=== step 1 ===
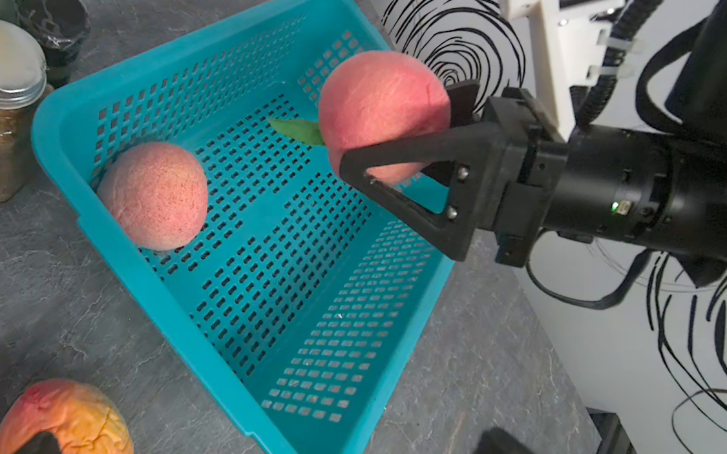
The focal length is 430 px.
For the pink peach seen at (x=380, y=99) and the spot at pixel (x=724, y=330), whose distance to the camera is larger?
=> the spot at pixel (x=724, y=330)
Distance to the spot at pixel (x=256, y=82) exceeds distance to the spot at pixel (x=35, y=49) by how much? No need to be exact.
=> approx. 233 millimetres
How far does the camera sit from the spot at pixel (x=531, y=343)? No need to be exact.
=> approx. 655 millimetres
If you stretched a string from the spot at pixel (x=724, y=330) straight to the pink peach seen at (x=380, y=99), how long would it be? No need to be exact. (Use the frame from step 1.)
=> approx. 599 millimetres
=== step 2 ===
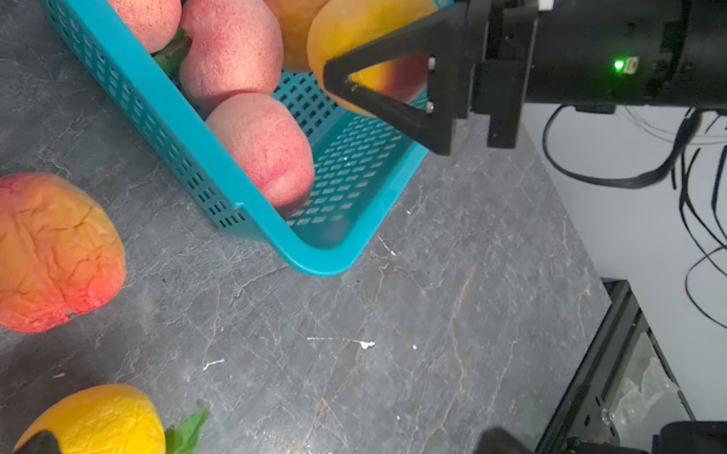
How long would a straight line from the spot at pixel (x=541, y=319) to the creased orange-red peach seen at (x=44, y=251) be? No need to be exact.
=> approx. 511 millimetres
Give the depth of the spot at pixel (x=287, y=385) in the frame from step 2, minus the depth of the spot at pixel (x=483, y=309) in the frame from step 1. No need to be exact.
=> -301 millimetres
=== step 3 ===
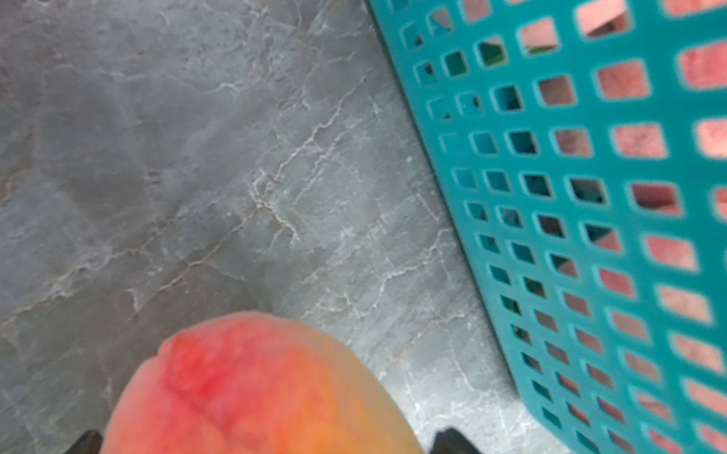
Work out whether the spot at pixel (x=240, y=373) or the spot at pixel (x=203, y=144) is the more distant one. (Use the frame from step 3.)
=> the spot at pixel (x=203, y=144)
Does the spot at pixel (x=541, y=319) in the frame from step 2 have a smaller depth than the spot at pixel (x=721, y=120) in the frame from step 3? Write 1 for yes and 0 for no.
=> 0
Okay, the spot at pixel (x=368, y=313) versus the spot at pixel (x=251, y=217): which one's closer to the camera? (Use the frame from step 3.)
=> the spot at pixel (x=251, y=217)
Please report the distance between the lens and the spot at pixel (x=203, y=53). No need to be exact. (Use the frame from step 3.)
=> approx. 111 millimetres
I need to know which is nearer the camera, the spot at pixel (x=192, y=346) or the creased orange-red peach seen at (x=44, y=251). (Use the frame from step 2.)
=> the creased orange-red peach seen at (x=44, y=251)
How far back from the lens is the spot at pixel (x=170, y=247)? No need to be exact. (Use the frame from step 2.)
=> approx. 268 millimetres
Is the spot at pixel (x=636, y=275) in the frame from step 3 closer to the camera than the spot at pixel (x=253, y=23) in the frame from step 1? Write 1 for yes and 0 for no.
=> 1
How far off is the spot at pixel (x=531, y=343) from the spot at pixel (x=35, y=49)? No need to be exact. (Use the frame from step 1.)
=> approx. 644 millimetres
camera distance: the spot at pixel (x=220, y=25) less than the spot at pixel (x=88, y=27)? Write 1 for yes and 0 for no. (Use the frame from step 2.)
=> 0
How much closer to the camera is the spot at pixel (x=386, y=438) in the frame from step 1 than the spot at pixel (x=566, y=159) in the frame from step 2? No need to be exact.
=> 256 millimetres
